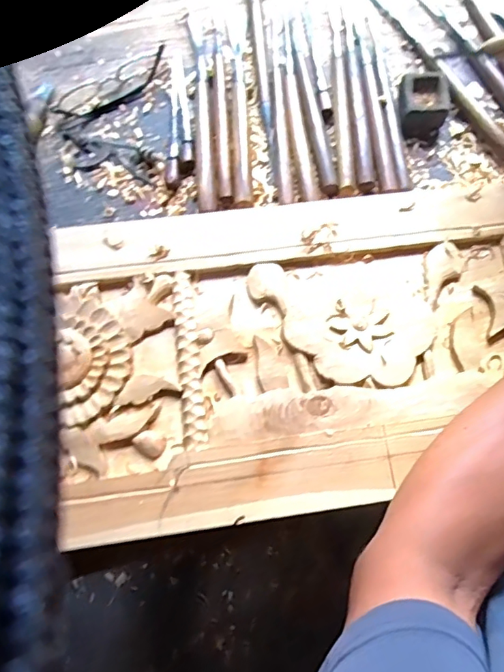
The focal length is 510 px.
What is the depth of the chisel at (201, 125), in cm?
51.5
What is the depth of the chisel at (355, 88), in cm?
53.0
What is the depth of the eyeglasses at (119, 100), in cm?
51.1
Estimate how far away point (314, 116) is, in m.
0.519
